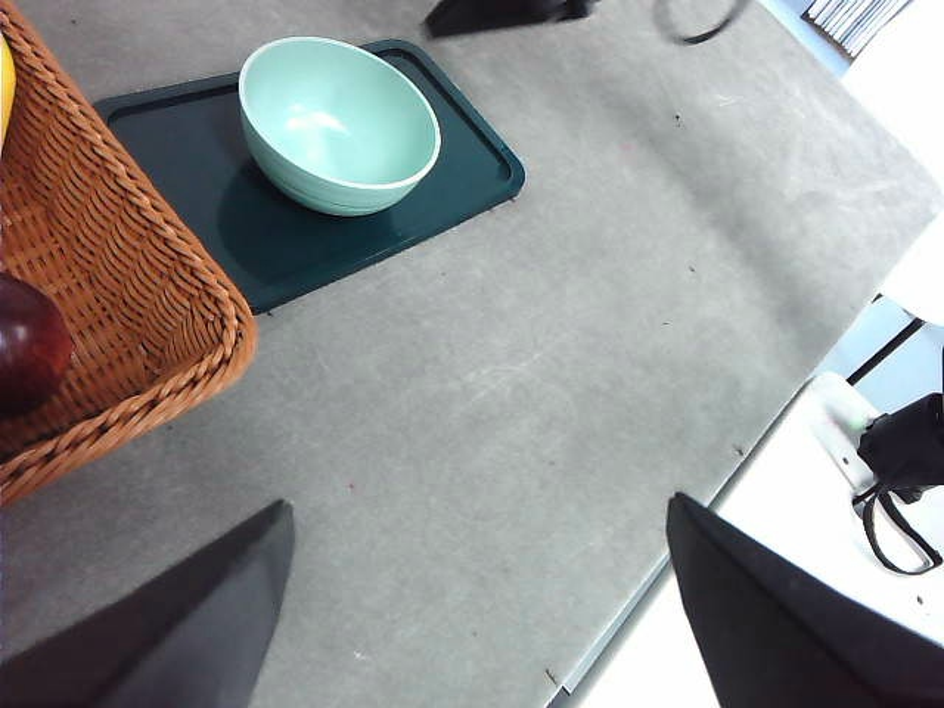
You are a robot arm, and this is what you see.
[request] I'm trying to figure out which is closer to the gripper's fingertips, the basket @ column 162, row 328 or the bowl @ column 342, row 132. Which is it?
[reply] the basket
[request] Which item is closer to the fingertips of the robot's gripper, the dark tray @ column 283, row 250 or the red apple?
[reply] the red apple
